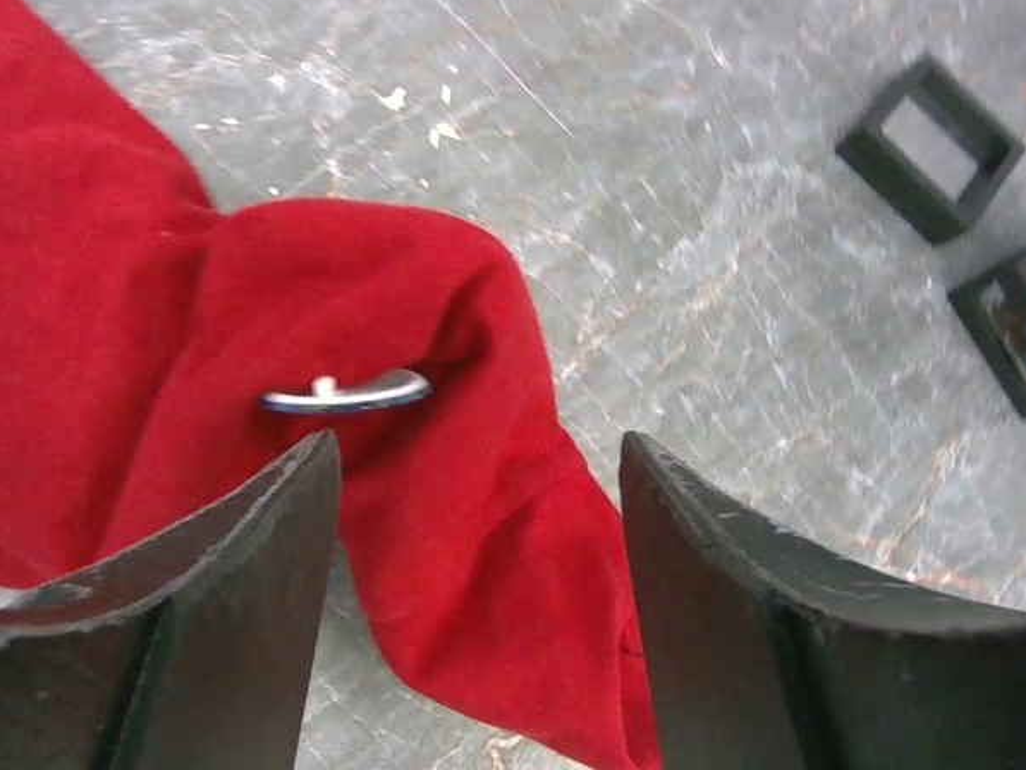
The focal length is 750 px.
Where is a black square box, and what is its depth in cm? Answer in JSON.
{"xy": [940, 215], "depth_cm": 34.0}
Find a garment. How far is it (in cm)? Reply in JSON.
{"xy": [30, 327], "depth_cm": 21.3}
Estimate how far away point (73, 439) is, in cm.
20.6
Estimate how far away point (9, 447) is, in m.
0.202
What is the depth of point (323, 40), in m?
0.302
